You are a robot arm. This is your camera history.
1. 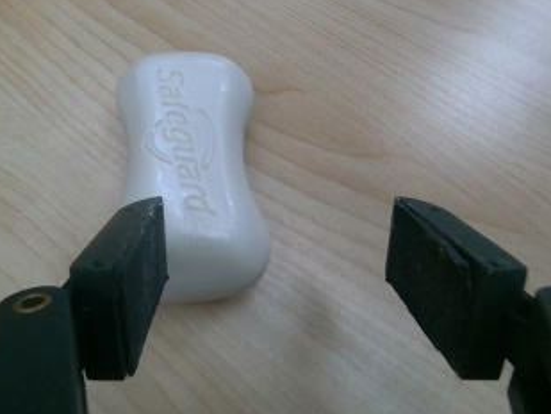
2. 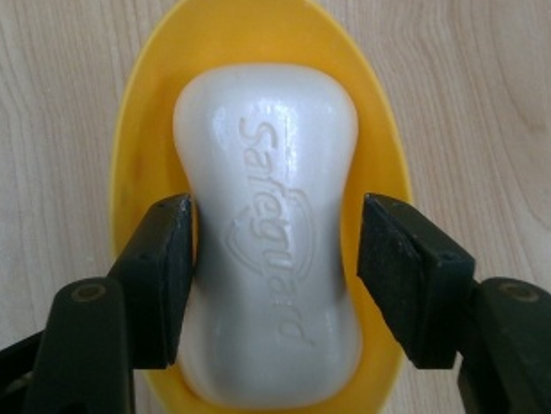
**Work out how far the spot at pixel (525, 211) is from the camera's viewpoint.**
17.6 centimeters

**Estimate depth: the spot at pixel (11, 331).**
13.7 centimeters

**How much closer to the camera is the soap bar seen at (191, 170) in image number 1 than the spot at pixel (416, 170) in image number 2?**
5.2 centimeters

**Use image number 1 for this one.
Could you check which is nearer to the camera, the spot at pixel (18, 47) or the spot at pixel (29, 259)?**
the spot at pixel (29, 259)

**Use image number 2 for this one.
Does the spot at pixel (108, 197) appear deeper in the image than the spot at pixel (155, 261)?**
yes

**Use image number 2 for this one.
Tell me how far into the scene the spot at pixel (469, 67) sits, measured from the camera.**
17.8 centimeters

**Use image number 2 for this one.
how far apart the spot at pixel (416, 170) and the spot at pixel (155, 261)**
13.1 centimeters

